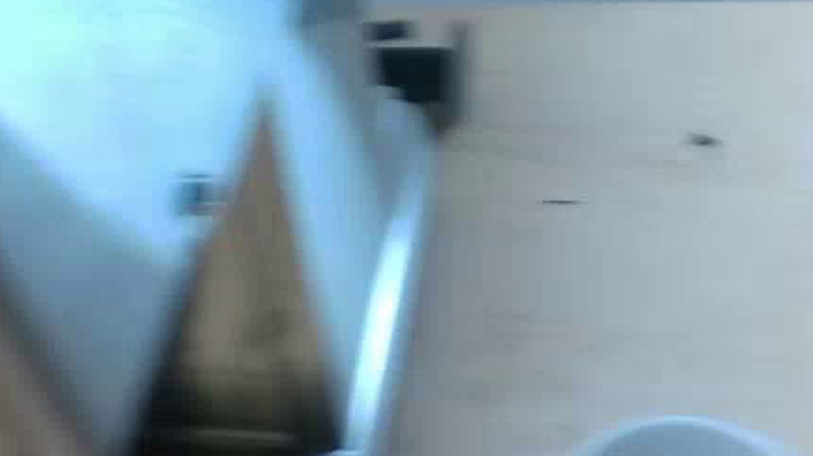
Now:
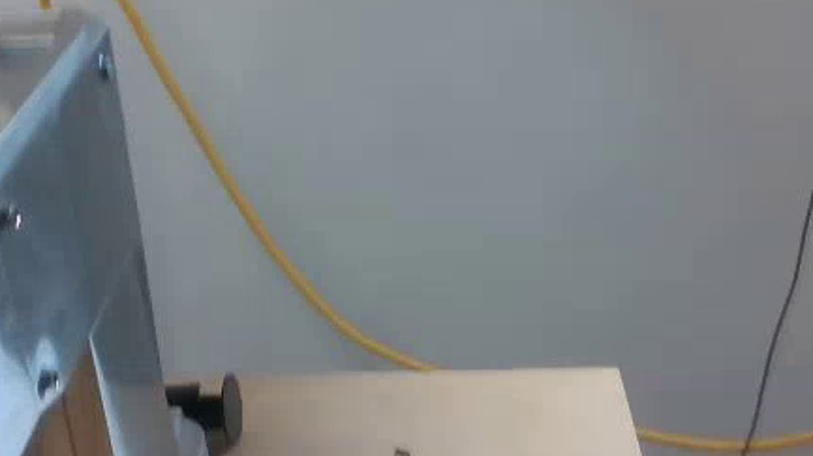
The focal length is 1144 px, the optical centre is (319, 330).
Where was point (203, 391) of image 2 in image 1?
[415, 38]
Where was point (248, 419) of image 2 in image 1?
[483, 79]
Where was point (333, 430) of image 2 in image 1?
[601, 100]
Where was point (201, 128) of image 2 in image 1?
out of view
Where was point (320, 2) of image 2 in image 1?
out of view
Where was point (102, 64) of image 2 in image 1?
out of view
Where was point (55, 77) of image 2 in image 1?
out of view
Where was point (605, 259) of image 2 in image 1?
out of view
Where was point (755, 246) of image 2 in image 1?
out of view
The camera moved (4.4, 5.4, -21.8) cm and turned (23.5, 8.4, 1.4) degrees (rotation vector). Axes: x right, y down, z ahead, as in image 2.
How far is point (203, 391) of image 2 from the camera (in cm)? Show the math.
Match in image 1: (415, 38)
Lens distortion: small
With the camera's turn undone = (415, 38) rotated by (-23.5, -8.4, -1.4) degrees = (243, 516)
Shift in y = 516 - 391 = 125 px
Pixels from centre = 516 - 330 = 186 px
Depth = (focal length * move down - pixels from centre * move ahead) / shift = (1144 * 5.4 - 186 * (-21.8)) / 125 = (6177.6 - (-4054.8)) / 125 = 10232.4 / 125 = 81.9 cm
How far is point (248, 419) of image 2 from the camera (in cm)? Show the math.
Match in image 1: (483, 79)
Lens distortion: small
With the camera's turn undone = (483, 79) rotated by (-23.5, -8.4, -1.4) degrees = (311, 554)
Shift in y = 554 - 419 = 135 px
Pixels from centre = 554 - 330 = 224 px
Depth = (focal length * move down - pixels from centre * move ahead) / shift = (1144 * 5.4 - 224 * (-21.8)) / 135 = (6177.6 - (-4883.2)) / 135 = 11060.8 / 135 = 81.9 cm
